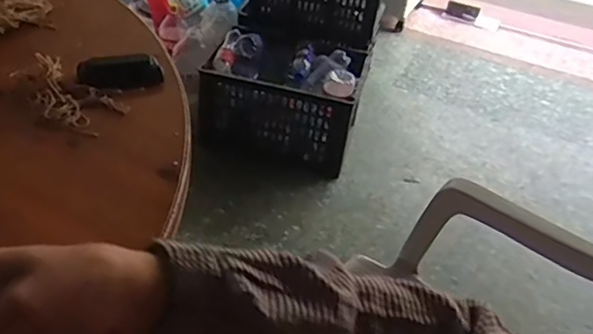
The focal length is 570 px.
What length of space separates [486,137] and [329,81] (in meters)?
0.738

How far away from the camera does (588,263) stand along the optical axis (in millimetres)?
817

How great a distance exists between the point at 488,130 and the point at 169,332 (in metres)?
1.998

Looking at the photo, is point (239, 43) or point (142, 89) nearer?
point (142, 89)

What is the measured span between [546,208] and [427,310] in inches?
65.22

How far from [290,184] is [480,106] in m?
0.841

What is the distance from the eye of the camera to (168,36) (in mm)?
2029

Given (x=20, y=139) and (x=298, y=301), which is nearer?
(x=298, y=301)

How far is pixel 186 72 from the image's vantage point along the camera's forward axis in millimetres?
1845

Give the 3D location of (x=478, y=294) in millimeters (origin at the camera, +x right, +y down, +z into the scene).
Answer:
(480, 338, 1569)

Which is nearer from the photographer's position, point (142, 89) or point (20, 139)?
point (20, 139)

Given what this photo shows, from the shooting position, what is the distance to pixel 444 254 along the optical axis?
1692 mm

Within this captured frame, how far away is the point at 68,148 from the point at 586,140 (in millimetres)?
2066

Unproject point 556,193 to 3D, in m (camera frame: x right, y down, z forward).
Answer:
(0.836, 0.086, 1.926)

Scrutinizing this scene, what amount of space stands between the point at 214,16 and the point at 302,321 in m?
1.819

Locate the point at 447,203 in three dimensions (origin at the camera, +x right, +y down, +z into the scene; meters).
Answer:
(0.231, 0.056, 0.903)

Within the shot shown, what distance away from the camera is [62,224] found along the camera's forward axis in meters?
0.516

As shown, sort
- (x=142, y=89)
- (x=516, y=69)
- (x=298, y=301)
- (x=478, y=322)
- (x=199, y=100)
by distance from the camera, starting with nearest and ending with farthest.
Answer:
(x=298, y=301) < (x=478, y=322) < (x=142, y=89) < (x=199, y=100) < (x=516, y=69)

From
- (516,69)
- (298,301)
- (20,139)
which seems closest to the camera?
(298,301)

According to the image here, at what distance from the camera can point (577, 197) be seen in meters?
1.904

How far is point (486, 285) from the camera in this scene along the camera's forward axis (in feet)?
5.108

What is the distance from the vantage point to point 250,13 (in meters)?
1.966

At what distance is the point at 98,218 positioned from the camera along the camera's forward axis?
0.530m
